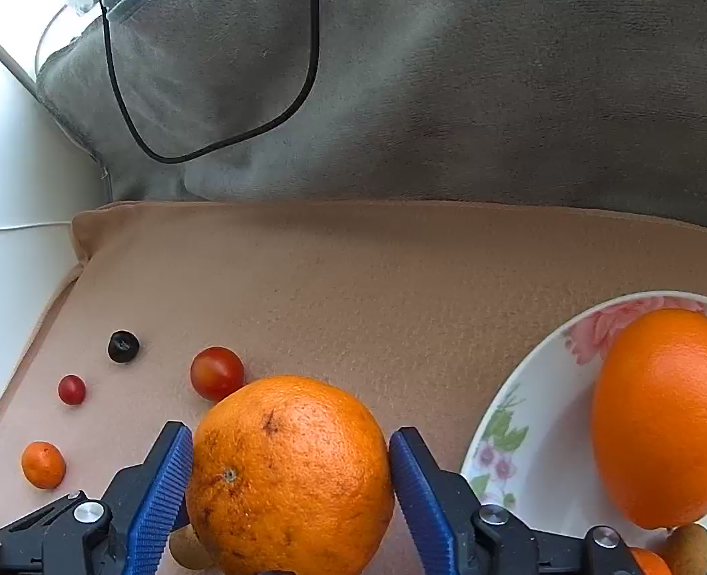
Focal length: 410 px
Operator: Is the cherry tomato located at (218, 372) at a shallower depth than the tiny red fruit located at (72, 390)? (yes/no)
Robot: yes
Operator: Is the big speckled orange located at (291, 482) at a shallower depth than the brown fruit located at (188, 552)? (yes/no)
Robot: yes
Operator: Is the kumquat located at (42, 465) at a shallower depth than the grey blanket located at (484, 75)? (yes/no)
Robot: no
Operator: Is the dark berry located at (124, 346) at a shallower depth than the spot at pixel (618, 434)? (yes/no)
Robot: no
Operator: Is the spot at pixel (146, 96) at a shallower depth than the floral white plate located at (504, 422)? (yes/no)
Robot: no
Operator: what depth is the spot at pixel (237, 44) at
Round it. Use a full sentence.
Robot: Along the camera's viewing axis, the spot at pixel (237, 44) is 19 cm out.
